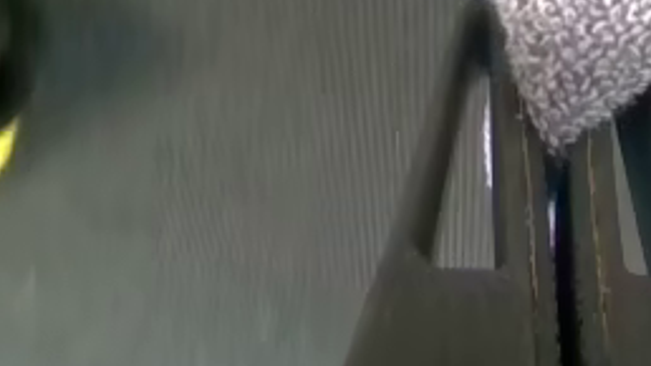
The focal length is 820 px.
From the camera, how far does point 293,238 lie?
188 mm

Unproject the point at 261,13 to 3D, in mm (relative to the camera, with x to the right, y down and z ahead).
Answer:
(-11, -31, 151)

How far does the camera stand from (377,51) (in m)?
0.152

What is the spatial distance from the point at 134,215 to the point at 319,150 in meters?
0.048

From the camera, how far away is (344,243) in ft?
0.611

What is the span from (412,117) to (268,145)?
1.22 inches

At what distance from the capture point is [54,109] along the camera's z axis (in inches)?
6.91

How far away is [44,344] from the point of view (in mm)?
227

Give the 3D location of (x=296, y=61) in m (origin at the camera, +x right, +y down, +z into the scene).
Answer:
(-0.005, -0.023, 0.157)

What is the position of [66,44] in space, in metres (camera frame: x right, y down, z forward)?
(-0.049, -0.027, 0.164)

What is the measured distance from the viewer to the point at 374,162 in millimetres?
169

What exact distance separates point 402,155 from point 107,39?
2.41 inches

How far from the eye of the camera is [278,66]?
6.23 inches

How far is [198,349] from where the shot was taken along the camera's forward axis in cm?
21.9

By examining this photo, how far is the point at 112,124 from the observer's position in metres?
0.175
